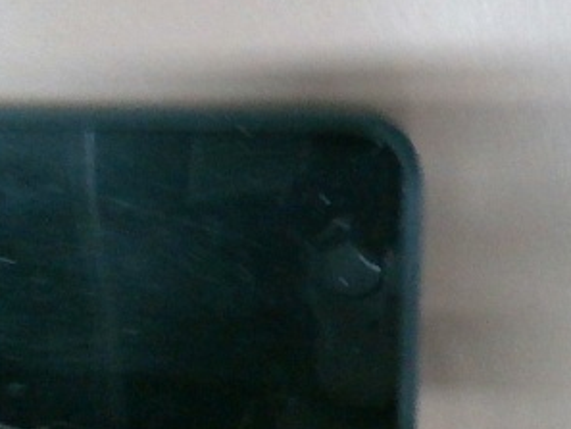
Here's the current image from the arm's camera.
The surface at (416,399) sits 260 mm from the camera.
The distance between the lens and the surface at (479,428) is 256 mm.
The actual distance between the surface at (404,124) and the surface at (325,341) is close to 81 mm.
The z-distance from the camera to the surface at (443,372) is 256 mm.
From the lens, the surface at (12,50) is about 270 mm away.
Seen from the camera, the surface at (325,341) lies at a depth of 264 mm.
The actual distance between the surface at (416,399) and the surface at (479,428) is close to 24 mm.
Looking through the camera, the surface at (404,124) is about 242 mm away.
